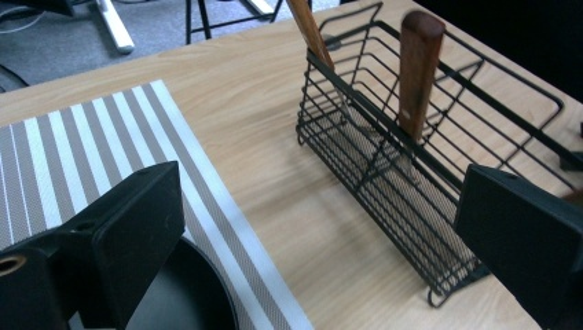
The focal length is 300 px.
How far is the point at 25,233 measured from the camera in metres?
0.252

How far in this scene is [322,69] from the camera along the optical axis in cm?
22.7

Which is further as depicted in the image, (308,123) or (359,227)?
(308,123)

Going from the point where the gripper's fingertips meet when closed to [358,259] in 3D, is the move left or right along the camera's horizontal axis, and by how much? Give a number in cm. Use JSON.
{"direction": "right", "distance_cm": 5.0}

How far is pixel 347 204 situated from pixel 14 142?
346mm

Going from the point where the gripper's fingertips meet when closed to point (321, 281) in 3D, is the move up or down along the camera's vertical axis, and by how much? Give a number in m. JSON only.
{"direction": "down", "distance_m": 0.090}

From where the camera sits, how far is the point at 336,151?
1.092 ft

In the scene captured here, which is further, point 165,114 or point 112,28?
point 112,28

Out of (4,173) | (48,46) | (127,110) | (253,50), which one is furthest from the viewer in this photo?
(48,46)

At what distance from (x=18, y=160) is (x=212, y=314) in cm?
25.3

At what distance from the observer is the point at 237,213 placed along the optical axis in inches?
11.02

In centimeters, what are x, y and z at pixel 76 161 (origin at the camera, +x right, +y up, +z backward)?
(-21.7, 0.4, -29.8)

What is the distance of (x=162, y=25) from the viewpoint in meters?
1.526

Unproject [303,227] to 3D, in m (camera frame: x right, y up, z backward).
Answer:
(0.011, -0.058, -0.278)

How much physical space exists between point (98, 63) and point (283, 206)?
141.7 centimetres

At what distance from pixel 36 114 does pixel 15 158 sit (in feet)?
0.203

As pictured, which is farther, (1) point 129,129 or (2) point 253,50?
(2) point 253,50

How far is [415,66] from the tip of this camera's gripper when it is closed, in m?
0.066

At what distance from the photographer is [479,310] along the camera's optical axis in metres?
0.247

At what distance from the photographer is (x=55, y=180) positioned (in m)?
0.284

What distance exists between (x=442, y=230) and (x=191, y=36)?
146.6 centimetres

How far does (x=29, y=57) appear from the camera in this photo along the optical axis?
51.43 inches

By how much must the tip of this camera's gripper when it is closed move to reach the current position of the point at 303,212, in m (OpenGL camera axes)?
(0.002, -0.038, -0.174)

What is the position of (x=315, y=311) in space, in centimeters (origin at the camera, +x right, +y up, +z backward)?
(1.9, -11.6, -23.6)

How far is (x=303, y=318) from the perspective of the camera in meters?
0.233

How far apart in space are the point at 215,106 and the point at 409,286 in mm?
282

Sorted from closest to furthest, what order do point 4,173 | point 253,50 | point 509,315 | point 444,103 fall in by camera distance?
point 509,315 → point 4,173 → point 444,103 → point 253,50
